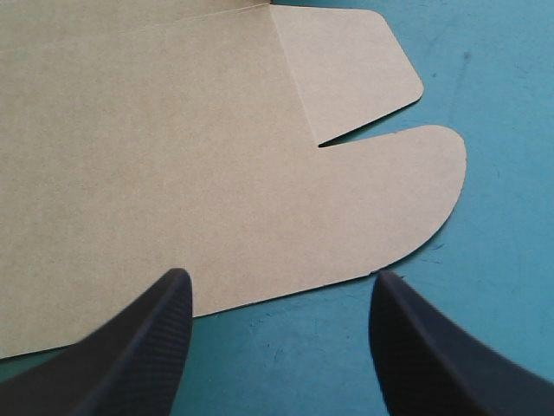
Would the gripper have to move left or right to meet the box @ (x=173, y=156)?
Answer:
left
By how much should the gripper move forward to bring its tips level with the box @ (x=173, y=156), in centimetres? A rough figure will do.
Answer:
20 centimetres
